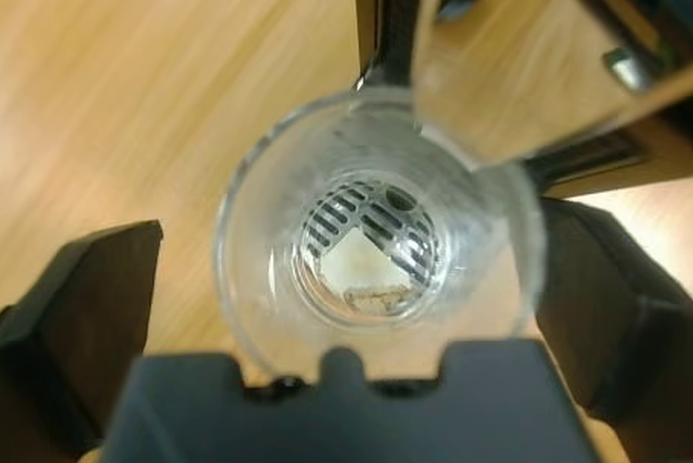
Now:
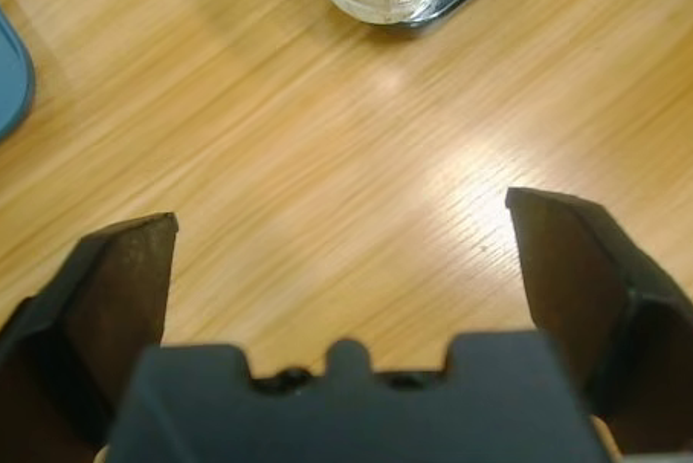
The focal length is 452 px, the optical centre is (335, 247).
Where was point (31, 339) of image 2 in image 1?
on the gripper
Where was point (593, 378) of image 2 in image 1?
on the gripper
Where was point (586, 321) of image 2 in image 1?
on the gripper
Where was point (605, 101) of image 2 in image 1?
hidden
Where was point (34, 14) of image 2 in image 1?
hidden
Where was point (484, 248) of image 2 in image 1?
out of view
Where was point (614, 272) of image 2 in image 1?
on the gripper
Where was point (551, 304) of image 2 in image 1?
on the gripper
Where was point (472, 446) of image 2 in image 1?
on the gripper
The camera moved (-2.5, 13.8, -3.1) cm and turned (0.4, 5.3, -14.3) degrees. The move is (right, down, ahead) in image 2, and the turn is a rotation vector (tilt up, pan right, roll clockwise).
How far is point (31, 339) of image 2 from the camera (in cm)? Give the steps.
In image 1: it moves with the camera, so can't triangulate
Estimated depth ≈ 7.2 cm
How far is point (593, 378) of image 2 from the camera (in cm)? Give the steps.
In image 1: it moves with the camera, so can't triangulate
Estimated depth ≈ 8.5 cm
